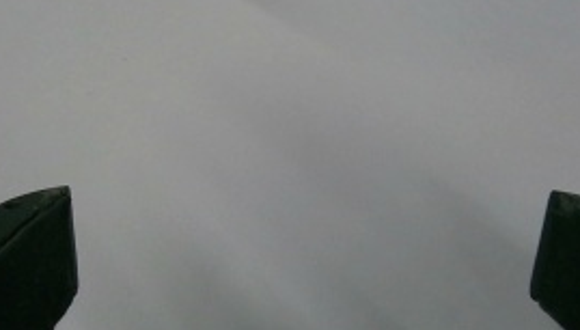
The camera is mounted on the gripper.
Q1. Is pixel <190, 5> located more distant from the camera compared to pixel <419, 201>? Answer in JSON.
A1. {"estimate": true}

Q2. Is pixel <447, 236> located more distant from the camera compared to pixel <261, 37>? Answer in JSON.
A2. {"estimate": false}

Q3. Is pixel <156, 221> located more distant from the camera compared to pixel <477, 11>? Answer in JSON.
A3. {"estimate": false}

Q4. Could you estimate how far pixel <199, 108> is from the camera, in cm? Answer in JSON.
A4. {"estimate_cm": 18.6}

